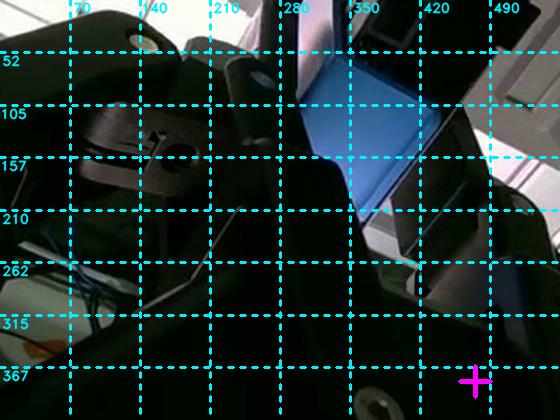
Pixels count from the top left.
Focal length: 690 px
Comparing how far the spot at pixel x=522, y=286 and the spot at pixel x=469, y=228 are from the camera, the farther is the spot at pixel x=469, y=228.
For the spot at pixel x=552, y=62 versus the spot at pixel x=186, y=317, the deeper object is the spot at pixel x=552, y=62.
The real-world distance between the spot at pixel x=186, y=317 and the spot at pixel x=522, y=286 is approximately 4.8 centimetres.
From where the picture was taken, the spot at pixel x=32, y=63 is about 9.0 centimetres away.
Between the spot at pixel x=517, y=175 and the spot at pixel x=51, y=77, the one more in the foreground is the spot at pixel x=51, y=77.
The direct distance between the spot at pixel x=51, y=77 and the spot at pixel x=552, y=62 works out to 22.0 centimetres.
